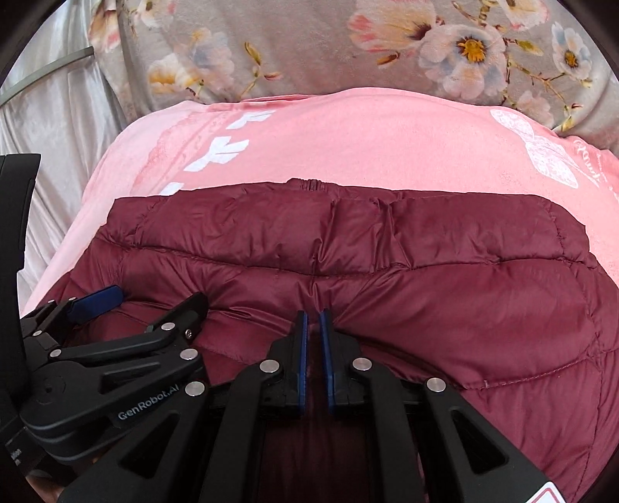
Prompt: Does pixel 464,106 lie farther from the camera than pixel 417,181? Yes or no?
Response: Yes.

Prompt: Determine whether pixel 161,240 is located at a distance greater than 30 cm from the camera. Yes or no?
Response: No.

Prompt: Tell me which of pixel 370,119 and pixel 459,224 is more distant from the lens.
Response: Pixel 370,119.

Prompt: I'm wondering how far pixel 161,240 is from pixel 417,181.
Response: About 24.6 cm.

Prompt: So which is further, pixel 136,214 or pixel 372,306?
Response: Pixel 136,214.

Prompt: distance pixel 464,106 and pixel 370,119
Response: About 26.3 cm.

Prompt: What is the true 3D distance from pixel 372,306 to pixel 136,214?
Response: About 22.4 cm.

